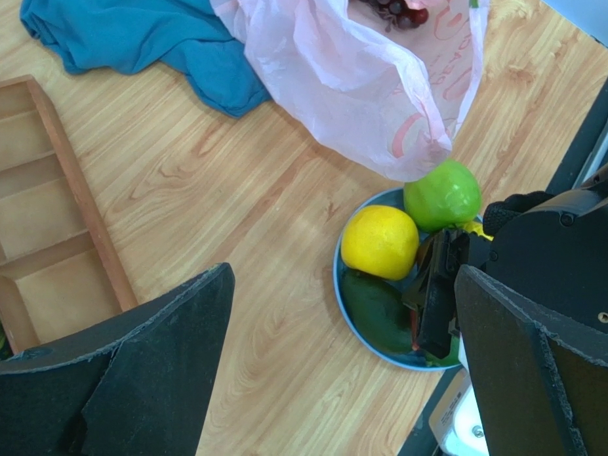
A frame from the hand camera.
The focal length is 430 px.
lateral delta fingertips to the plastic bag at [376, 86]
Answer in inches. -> 1 right
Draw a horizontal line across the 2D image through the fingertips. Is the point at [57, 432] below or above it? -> below
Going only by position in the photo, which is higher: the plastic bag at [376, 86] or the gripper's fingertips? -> the plastic bag at [376, 86]
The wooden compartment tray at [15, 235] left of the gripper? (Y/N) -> Y
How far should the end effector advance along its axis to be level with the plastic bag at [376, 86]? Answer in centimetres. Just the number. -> 23
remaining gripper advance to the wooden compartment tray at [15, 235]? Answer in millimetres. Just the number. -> 167
